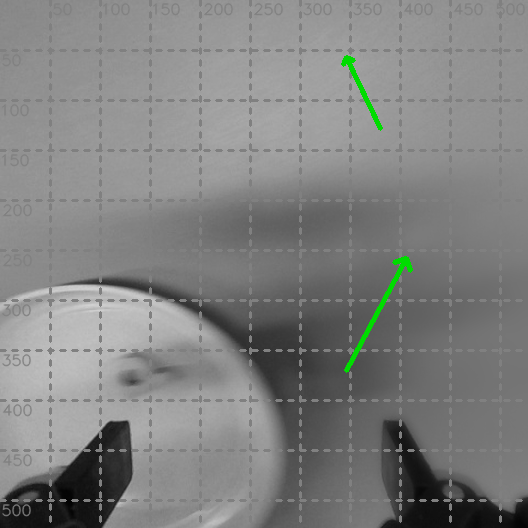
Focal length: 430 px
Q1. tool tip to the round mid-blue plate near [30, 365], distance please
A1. about 15.8 cm

